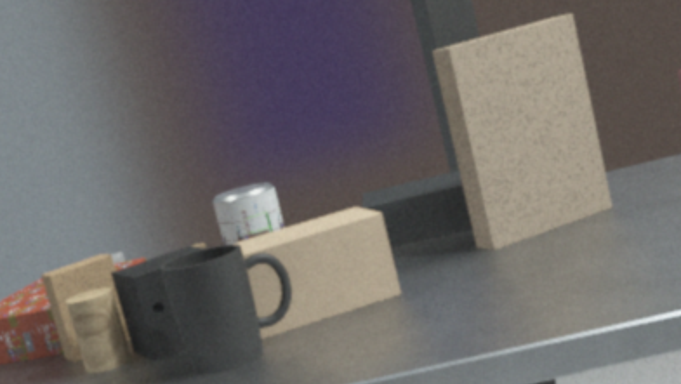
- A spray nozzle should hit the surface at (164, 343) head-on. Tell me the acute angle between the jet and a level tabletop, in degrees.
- about 0 deg
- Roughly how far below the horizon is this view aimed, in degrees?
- about 8 deg
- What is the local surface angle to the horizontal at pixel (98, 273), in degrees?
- about 90 deg
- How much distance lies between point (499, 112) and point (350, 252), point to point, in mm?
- about 233 mm
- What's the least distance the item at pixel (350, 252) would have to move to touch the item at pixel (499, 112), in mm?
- about 125 mm
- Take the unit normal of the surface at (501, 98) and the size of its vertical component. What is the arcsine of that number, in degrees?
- about 0 deg
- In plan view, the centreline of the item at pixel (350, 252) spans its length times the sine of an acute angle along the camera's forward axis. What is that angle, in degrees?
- about 19 deg
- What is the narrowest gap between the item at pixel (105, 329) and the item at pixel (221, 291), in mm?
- about 95 mm
